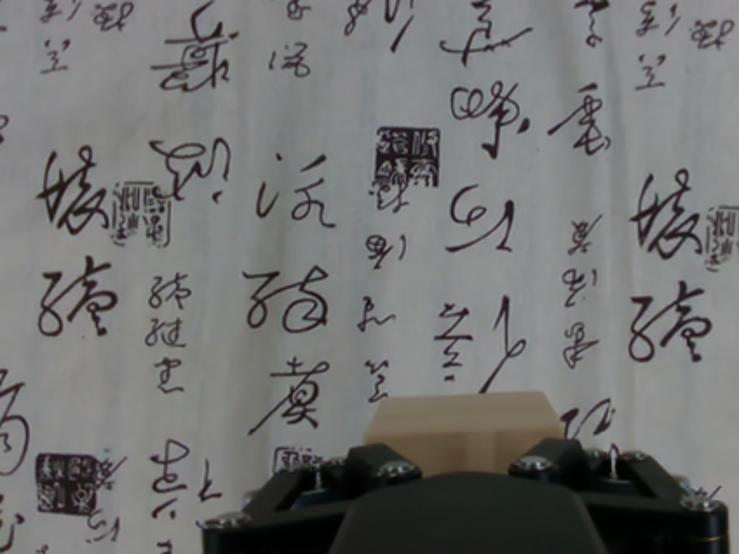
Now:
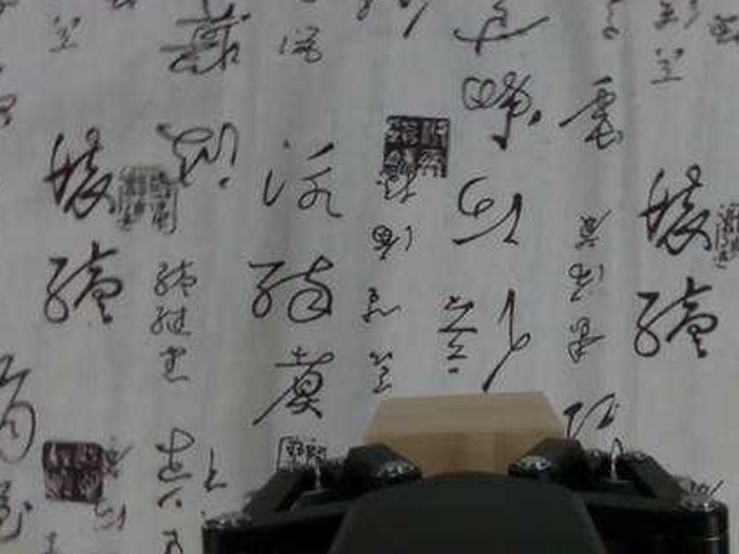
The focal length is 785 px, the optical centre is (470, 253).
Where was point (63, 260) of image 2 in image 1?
[57, 275]
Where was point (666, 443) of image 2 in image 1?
[664, 447]
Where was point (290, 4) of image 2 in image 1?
[277, 21]
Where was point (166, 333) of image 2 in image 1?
[161, 345]
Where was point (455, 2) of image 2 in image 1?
[440, 15]
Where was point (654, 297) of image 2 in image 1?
[647, 301]
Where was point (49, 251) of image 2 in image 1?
[43, 266]
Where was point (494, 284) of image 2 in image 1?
[488, 291]
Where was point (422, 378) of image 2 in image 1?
[418, 386]
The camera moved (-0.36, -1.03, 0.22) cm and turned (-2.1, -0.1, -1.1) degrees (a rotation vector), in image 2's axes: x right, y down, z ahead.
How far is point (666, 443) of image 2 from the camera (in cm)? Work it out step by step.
In image 1: (664, 447)
Lens distortion: small
Without the rotation = (664, 447) rotated by (2.1, 0.1, 1.1) degrees = (660, 420)
Parallax in y = 420 - 443 = -23 px
Pixels from centre = 420 - 253 = 167 px
Depth = (focal length * move down - pixels from centre * move ahead) / parallax = (785 * (-1.03) - 167 * 0.22) / (-23) = (-808.55 - 36.74) / (-23) = -845.29 / (-23) = 36.8 cm
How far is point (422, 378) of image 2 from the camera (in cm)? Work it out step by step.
In image 1: (418, 386)
Lens distortion: small
Without the rotation = (418, 386) rotated by (2.1, 0.1, 1.1) degrees = (417, 356)
Parallax in y = 356 - 378 = -22 px
Pixels from centre = 356 - 253 = 103 px
Depth = (focal length * move down - pixels from centre * move ahead) / parallax = (785 * (-1.03) - 103 * 0.22) / (-22) = (-808.55 - 22.66) / (-22) = -831.21 / (-22) = 37.8 cm
